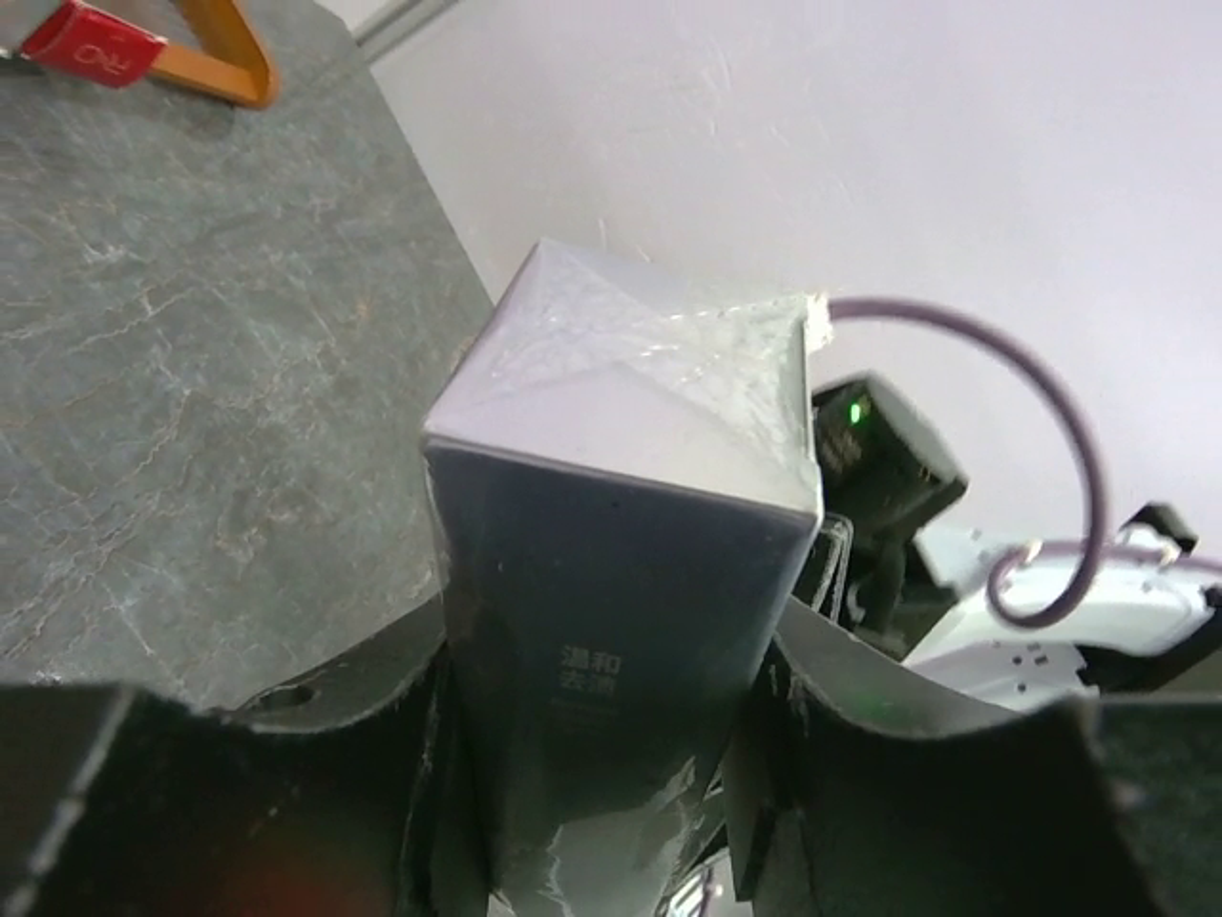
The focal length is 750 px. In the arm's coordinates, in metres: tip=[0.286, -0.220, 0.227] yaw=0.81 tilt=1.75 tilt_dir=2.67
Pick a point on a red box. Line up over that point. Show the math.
Red box: pixel (86, 42)
Where the gripper would land: left of the picture
Error right in the picture ≈ -0.199 m, after correcting for the viewing angle (in raw pixels, the point is right of the landing spot)
Error up in the picture ≈ 0.262 m
Picture right, in the arm's axes = (cos(yaw), sin(yaw)) = (cos(0.81), sin(0.81)) = (0.689, 0.724)
Picture up, in the arm's axes = (-sin(yaw), cos(yaw)) = (-0.724, 0.689)
Move = error right · picture right + error up · picture up = -0.199 · (0.689, 0.724) + 0.262 · (-0.724, 0.689) = (-0.327, 0.036) m
New position = tip + move = (0.286, -0.220) + (-0.327, 0.036) = (-0.041, -0.184) m
Length of the move = √((-0.327)² + 0.036²) = 0.329 m
Already lined up (within 0.02 m)? 0.329 ≥ 0.02, so no
